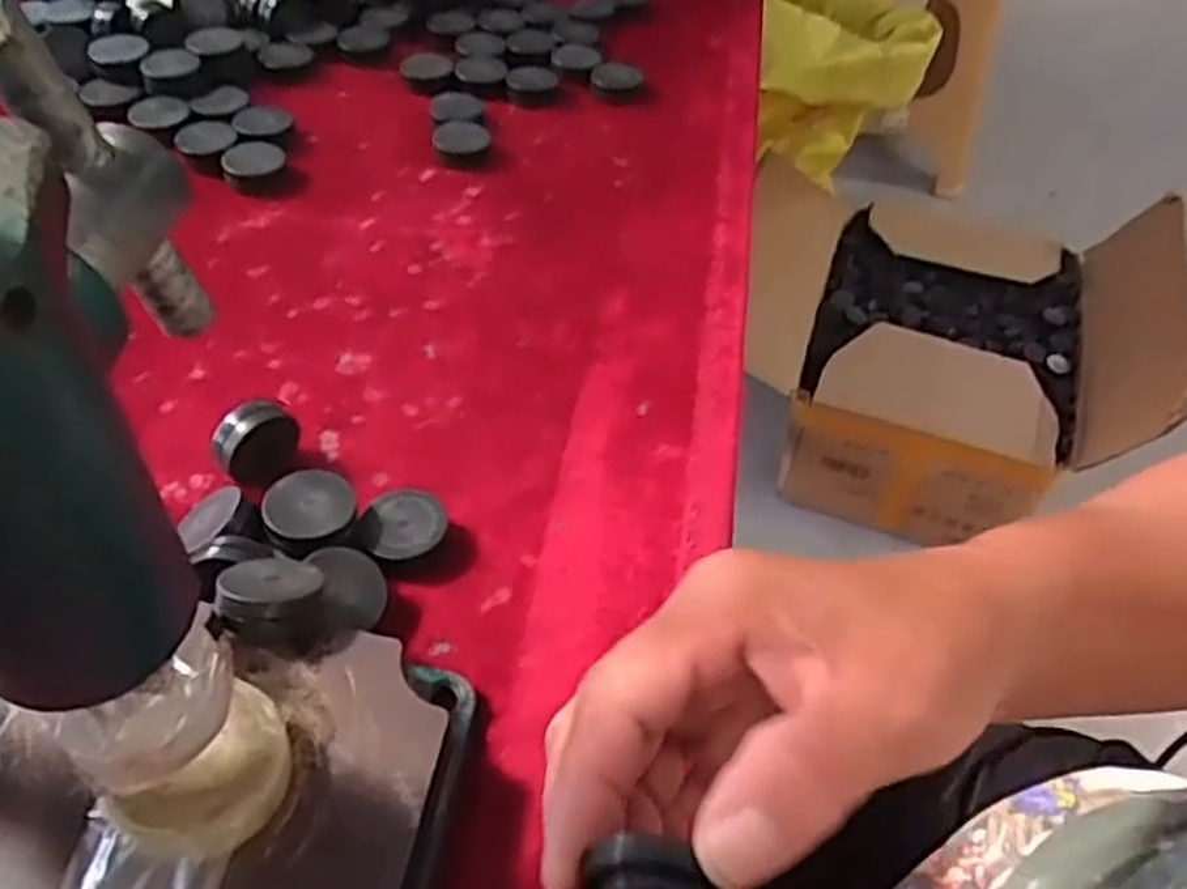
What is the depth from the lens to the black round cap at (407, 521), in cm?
36.9
